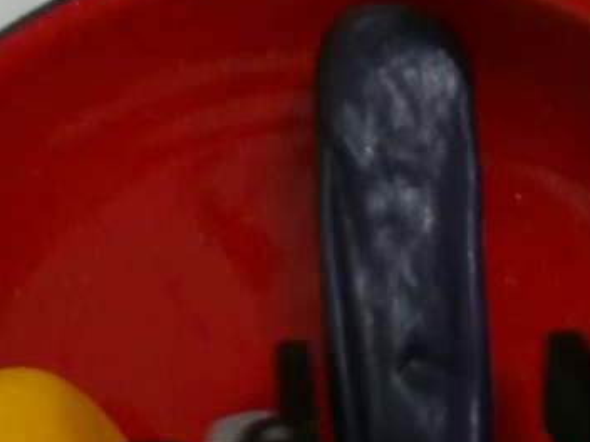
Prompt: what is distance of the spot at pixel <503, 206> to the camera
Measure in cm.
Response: 22.9 centimeters

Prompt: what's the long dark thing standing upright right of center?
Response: it looks like a dark purple eggplant.

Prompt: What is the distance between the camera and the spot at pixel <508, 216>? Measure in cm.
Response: 22.9 centimeters

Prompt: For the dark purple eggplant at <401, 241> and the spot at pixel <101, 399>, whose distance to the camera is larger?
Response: the spot at pixel <101, 399>

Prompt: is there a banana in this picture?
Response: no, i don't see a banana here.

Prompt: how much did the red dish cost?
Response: can't tell from a photo.

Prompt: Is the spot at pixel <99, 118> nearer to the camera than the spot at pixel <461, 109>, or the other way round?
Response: the spot at pixel <461, 109>

